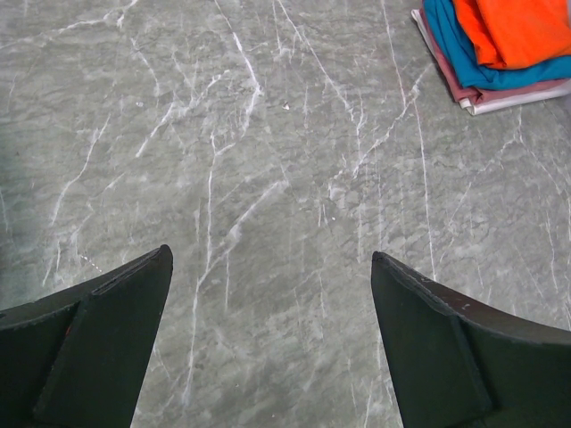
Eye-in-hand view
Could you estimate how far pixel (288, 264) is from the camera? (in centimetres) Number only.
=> 38.1
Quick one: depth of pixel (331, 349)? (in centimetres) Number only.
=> 36.4
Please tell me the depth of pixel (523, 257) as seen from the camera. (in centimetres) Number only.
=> 49.9
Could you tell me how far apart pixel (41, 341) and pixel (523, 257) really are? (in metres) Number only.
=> 0.583
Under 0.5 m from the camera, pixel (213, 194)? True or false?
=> true
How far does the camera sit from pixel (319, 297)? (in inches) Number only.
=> 14.9
